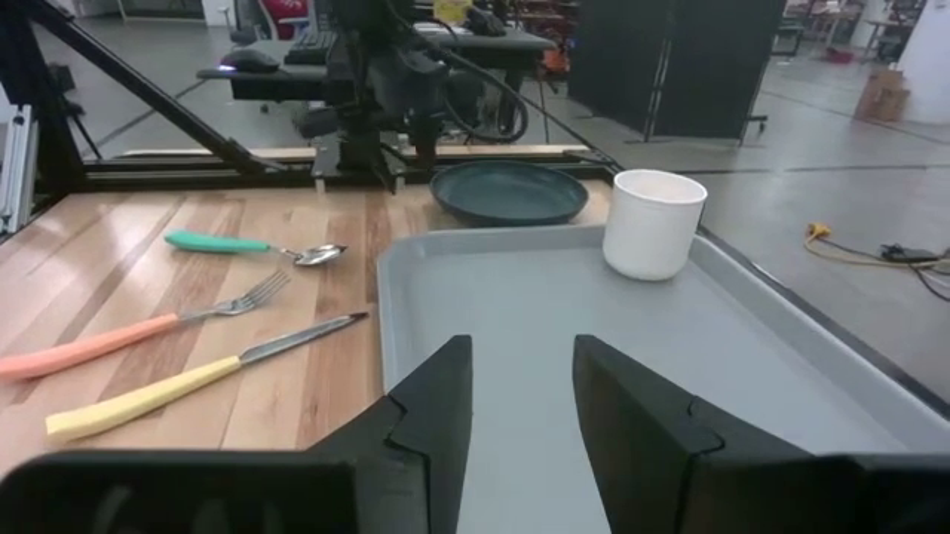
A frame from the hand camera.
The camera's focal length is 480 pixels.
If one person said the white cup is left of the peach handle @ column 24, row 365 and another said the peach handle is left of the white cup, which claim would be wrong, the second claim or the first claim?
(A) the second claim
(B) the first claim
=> B
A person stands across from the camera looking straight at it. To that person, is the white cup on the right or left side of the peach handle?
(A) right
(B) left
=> B
